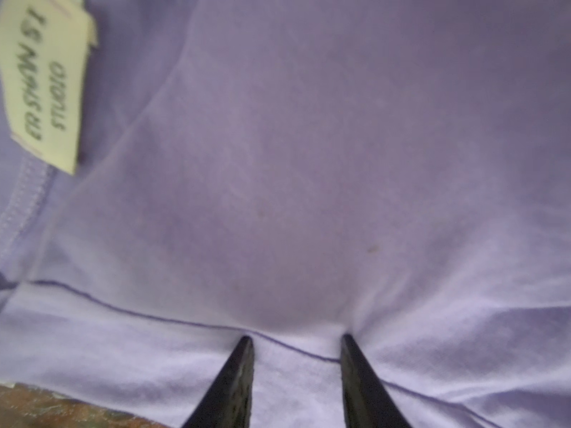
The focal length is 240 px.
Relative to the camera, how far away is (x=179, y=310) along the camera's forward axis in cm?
9.2

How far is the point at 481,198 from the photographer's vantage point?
0.066 meters

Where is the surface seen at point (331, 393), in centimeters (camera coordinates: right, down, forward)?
(2.2, 8.0, 11.3)

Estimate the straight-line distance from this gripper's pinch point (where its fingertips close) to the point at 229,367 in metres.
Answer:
0.028

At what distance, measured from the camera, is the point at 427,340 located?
0.311ft

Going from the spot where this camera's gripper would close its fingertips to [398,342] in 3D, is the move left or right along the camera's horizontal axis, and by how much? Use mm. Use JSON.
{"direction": "right", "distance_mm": 43}

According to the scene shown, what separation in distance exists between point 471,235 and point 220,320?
91mm

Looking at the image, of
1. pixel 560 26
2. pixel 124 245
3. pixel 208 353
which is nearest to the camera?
pixel 560 26

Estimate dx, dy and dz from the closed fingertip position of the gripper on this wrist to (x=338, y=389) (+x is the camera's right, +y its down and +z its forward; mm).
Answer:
(22, 26, 18)

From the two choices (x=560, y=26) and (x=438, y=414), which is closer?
(x=560, y=26)

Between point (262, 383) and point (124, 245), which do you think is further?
point (262, 383)

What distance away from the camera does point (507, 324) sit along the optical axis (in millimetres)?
87

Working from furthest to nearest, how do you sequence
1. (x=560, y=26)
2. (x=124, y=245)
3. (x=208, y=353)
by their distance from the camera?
(x=208, y=353) → (x=124, y=245) → (x=560, y=26)

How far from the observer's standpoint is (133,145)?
0.065 m

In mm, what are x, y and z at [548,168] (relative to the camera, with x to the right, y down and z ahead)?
(70, -11, 60)

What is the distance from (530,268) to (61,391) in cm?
20.4

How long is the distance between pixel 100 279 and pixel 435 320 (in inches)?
4.81

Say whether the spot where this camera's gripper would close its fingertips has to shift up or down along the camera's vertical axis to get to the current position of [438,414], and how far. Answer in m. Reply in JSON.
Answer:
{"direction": "down", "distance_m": 0.040}

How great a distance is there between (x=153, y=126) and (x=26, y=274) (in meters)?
0.073

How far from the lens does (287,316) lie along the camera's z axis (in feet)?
0.298

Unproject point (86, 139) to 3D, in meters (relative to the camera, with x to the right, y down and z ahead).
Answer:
(-0.053, -0.019, 0.066)

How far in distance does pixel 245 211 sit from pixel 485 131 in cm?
6.8

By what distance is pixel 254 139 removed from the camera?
6.4 centimetres

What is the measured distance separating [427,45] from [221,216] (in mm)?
67

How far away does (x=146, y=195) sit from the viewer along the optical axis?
73 mm

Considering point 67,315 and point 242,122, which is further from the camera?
point 67,315

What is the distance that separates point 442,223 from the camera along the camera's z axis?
0.071 meters
